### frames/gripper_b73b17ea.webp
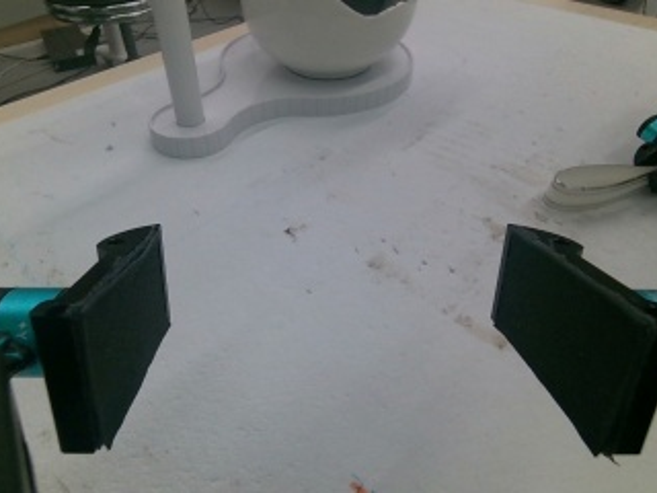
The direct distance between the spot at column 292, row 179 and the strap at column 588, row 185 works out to 7.0 inches.
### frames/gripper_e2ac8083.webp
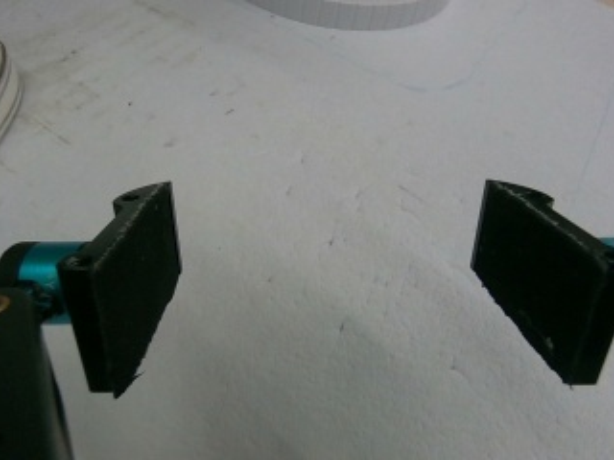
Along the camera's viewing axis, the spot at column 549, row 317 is 3.4 inches out.
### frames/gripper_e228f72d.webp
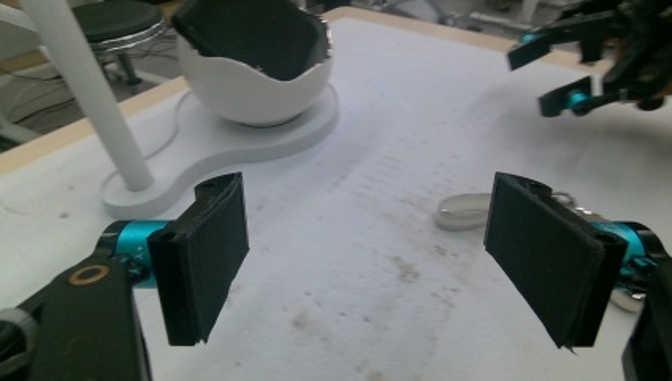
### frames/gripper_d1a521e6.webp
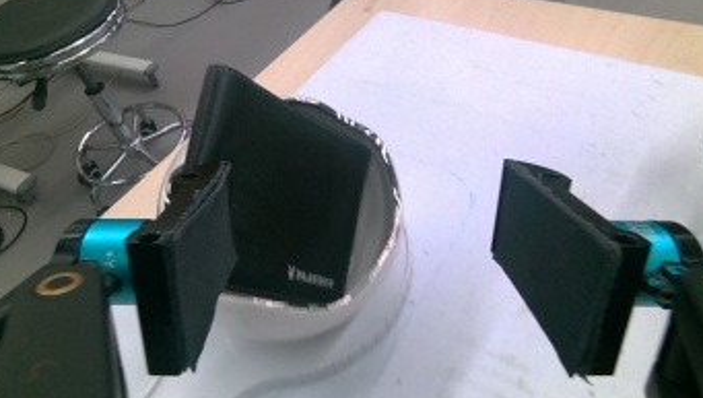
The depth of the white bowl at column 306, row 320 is 8.8 inches.
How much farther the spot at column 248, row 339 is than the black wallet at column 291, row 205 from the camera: 1.6 inches.
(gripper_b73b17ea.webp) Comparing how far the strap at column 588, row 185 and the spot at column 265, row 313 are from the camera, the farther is the strap at column 588, row 185.
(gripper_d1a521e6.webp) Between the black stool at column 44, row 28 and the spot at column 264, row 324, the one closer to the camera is the spot at column 264, row 324.
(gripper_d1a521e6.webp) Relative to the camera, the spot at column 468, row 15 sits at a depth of 20.0 inches.
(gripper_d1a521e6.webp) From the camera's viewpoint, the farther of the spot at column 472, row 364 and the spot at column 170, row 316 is the spot at column 472, row 364.
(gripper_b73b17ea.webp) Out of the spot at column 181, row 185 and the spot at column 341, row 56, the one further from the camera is the spot at column 341, row 56.
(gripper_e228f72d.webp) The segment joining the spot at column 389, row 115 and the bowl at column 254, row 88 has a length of 6.2 inches.
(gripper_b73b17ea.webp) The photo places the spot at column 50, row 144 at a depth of 12.1 inches.
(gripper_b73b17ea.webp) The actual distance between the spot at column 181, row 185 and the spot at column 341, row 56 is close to 6.0 inches.
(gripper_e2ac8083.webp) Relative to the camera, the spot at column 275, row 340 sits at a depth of 5.1 inches.
